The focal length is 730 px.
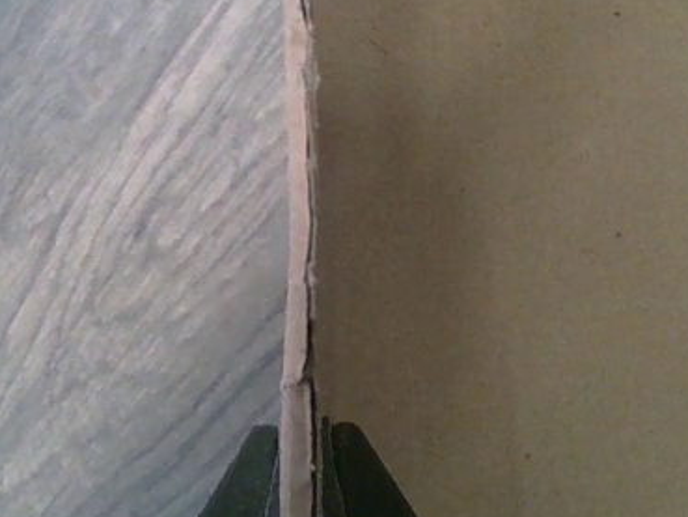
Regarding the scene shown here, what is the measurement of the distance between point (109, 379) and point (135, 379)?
15mm

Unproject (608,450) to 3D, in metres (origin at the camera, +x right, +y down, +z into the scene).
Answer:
(0.050, 0.036, 0.143)

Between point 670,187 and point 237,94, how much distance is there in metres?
0.144

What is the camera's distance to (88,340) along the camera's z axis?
28.4cm

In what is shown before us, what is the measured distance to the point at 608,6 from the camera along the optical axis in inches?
6.08

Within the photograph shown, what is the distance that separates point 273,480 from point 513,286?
80 millimetres

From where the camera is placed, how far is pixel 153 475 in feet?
0.850

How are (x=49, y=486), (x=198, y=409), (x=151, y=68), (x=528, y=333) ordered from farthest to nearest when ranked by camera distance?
(x=49, y=486)
(x=151, y=68)
(x=198, y=409)
(x=528, y=333)

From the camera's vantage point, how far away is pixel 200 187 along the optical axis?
25.2cm

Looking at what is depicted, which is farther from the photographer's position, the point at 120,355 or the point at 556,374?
the point at 120,355

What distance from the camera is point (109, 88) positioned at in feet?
0.934

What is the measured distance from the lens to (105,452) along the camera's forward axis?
0.902ft

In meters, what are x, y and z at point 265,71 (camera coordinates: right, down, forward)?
(-0.026, -0.062, 0.237)

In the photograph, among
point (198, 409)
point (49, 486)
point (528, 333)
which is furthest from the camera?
point (49, 486)

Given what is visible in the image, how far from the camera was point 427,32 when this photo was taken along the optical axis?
0.477 feet

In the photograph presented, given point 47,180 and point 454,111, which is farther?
point 47,180

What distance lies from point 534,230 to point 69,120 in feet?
0.731

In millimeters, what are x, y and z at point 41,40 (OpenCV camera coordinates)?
(-136, -98, 315)

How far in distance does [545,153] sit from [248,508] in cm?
10.3

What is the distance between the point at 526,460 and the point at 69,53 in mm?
255

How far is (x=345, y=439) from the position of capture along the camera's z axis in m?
0.086

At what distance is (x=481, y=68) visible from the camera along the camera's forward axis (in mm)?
147
